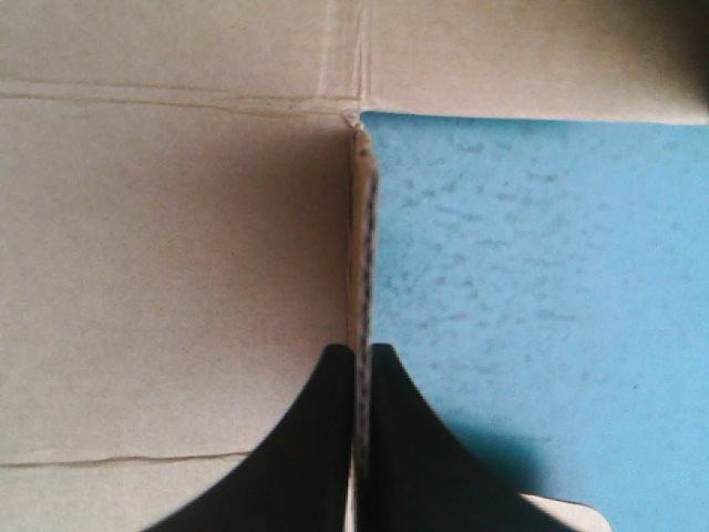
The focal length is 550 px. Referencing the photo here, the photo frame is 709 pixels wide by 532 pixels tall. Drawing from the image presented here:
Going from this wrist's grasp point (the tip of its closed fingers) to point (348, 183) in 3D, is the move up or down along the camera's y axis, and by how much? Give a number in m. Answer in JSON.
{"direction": "up", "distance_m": 0.051}

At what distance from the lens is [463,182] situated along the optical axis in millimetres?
189

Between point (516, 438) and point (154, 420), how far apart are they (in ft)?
0.440

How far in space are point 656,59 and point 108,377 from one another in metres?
0.213

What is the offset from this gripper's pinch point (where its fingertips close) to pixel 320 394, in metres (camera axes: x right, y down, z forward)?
(-0.007, -0.005, -0.027)

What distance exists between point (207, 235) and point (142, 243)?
19mm

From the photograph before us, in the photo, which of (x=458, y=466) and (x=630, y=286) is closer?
(x=458, y=466)

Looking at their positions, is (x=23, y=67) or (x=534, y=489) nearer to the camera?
(x=23, y=67)

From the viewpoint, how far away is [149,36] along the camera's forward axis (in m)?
0.158

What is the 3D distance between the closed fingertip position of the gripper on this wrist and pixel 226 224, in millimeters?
75

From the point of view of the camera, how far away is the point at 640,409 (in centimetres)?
22.4

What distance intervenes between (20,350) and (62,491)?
0.163ft

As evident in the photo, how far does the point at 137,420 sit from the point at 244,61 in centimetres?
11.9

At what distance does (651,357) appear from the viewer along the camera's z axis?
22.0 cm

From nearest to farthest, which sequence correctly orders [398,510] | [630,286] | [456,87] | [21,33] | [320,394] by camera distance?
[398,510], [320,394], [21,33], [456,87], [630,286]

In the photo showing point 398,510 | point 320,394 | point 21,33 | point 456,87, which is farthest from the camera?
point 456,87

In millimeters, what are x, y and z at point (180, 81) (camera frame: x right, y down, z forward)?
(-51, -47, 162)

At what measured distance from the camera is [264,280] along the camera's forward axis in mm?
180

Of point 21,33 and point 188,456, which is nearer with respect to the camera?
point 21,33

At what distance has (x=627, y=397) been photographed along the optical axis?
22.2 cm

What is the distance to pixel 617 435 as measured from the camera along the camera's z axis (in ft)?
0.736

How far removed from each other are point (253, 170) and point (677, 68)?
0.153 m

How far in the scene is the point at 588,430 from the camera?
223 mm

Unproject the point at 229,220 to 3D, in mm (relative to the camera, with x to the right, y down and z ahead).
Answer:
(-39, -6, 173)

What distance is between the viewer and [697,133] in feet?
0.667

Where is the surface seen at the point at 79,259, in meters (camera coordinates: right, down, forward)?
(-0.083, 0.006, 0.166)

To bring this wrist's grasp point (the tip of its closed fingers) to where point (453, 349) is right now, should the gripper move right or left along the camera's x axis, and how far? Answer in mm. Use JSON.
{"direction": "right", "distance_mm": 36}
